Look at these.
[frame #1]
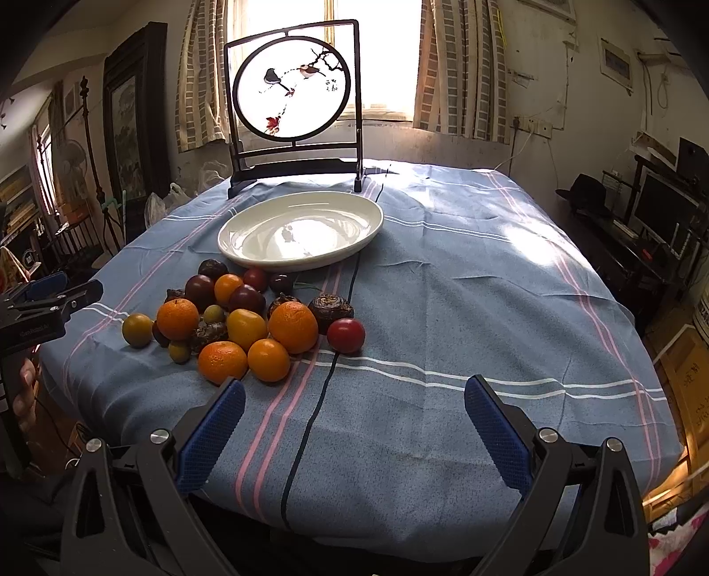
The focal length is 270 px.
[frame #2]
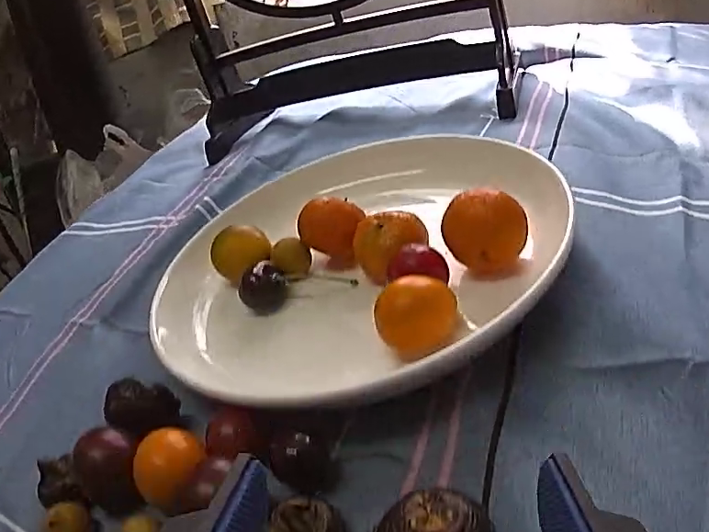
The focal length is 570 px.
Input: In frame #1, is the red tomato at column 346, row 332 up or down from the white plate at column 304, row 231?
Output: Down
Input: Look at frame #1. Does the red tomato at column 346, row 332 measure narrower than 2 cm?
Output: No
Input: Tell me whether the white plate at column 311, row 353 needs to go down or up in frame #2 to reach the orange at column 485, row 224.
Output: Up
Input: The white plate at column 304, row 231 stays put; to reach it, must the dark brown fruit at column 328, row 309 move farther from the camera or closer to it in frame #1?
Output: Farther
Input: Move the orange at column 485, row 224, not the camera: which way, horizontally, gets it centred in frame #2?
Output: Left
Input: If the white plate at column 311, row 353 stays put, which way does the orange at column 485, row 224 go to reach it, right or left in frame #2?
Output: Left
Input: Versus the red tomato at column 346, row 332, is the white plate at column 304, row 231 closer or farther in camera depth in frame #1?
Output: Farther
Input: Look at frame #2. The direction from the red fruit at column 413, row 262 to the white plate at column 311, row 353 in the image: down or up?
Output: Down
